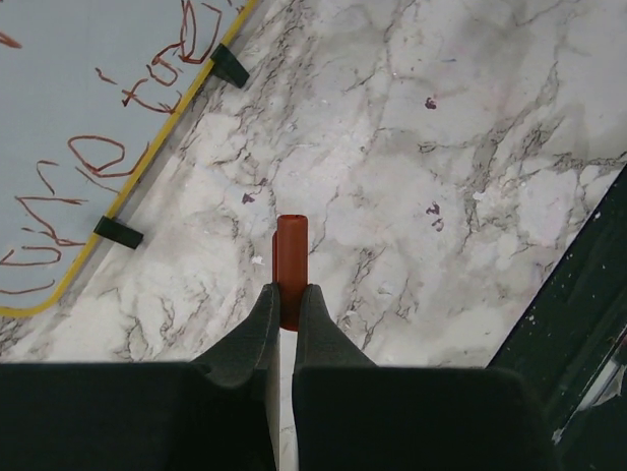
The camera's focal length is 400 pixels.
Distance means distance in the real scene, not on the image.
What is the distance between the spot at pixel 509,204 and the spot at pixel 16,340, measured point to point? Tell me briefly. Roughly 37.8 centimetres in a straight line.
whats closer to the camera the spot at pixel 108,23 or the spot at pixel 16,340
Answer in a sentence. The nearer one is the spot at pixel 108,23.
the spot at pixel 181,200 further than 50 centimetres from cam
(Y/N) N
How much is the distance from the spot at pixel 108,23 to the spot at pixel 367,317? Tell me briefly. About 24.2 centimetres apart.
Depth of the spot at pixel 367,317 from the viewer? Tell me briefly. About 28.3 centimetres from the camera.
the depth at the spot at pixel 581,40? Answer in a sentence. It's 29.4 centimetres away.
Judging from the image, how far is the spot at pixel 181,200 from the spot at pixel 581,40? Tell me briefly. About 32.0 centimetres.
